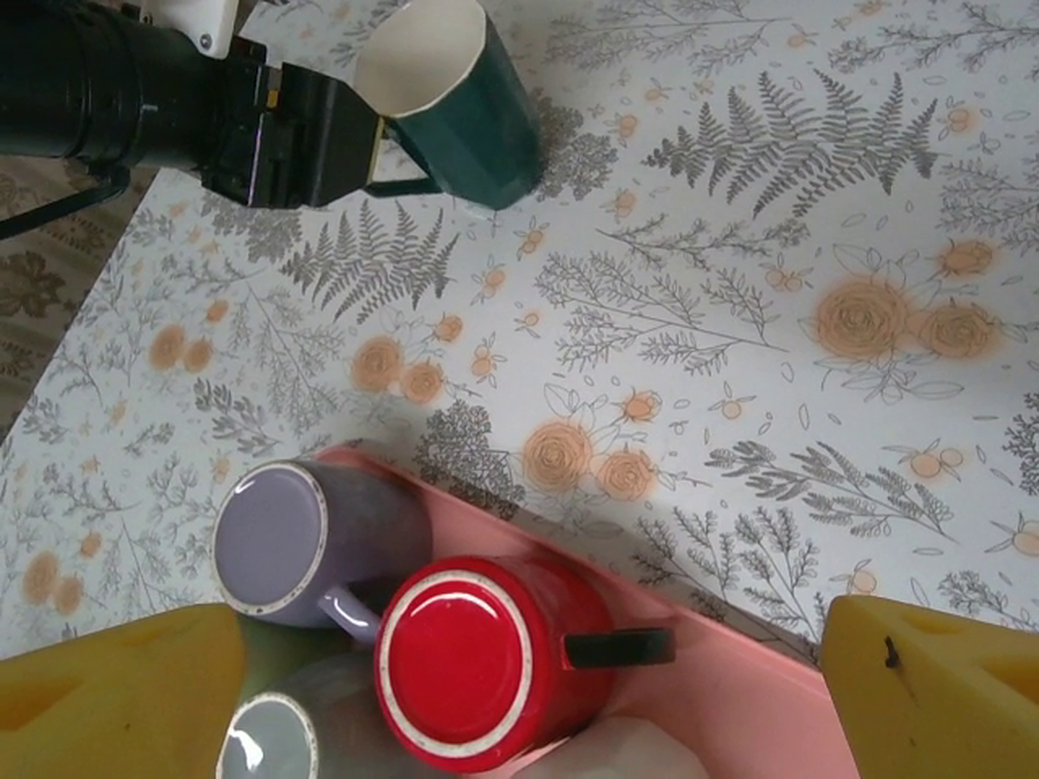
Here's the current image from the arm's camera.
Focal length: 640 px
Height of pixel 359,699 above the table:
7.9 centimeters.
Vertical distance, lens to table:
33.0 centimeters.
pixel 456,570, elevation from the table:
8.9 centimeters.
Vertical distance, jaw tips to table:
23.7 centimeters.
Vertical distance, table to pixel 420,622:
8.7 centimeters.
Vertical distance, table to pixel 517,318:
0.0 centimeters.
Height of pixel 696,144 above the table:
0.0 centimeters.
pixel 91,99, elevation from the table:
22.4 centimeters.
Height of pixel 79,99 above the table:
22.7 centimeters.
